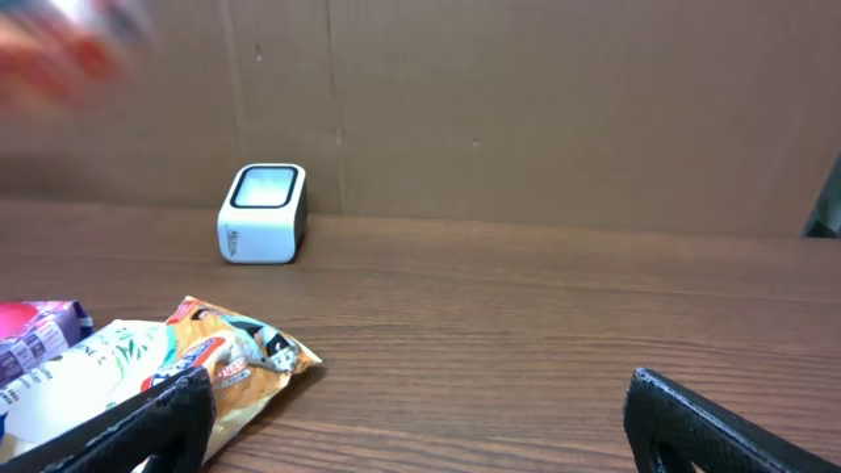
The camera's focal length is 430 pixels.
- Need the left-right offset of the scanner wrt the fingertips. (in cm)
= left 17.9
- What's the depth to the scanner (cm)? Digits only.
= 49.3
